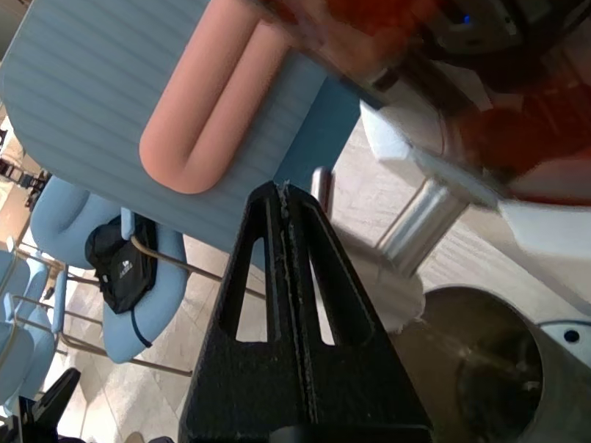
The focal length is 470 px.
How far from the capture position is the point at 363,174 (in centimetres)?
54.2

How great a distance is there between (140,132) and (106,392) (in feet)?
6.32

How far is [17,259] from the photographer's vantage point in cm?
257.5

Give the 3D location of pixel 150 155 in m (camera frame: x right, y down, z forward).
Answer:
(-0.330, -0.150, 1.039)

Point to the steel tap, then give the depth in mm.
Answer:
(418, 227), 159 mm

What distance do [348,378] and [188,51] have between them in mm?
1093

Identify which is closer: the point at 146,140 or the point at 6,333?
the point at 146,140

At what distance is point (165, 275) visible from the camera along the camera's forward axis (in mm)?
1485

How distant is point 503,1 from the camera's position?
3.49 inches

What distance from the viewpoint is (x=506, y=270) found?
1.258 ft

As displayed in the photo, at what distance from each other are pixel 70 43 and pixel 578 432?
3.332 ft

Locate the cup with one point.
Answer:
(506,373)

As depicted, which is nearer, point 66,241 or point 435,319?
point 435,319

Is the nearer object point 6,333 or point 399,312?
point 399,312

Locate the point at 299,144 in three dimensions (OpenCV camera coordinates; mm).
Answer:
(8, -200, 1238)

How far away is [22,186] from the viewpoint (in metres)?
4.40

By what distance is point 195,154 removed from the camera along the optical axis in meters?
1.10

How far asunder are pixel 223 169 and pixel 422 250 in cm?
102.8

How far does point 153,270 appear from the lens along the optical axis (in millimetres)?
1500
